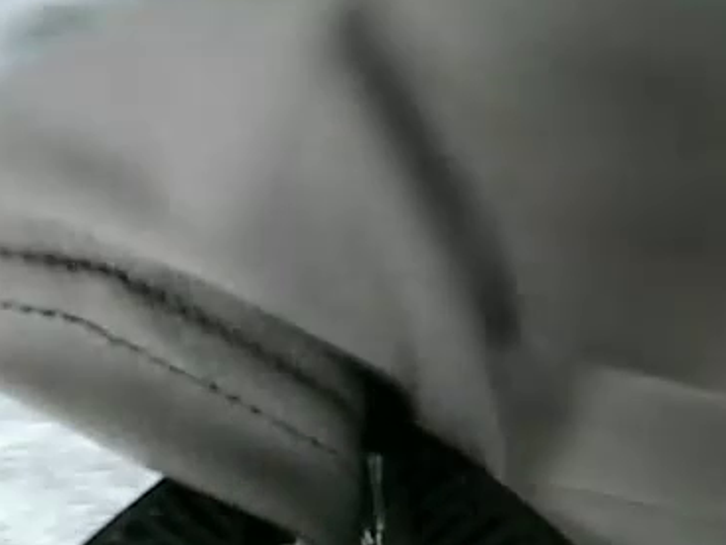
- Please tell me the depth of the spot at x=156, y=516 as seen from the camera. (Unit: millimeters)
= 118
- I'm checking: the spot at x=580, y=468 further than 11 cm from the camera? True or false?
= True
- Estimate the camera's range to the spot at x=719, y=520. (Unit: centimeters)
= 15.8
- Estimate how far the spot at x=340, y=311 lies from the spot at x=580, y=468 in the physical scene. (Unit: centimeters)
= 5.3
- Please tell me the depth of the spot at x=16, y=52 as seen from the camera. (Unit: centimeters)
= 10.4
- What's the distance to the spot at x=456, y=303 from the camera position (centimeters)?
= 14.0
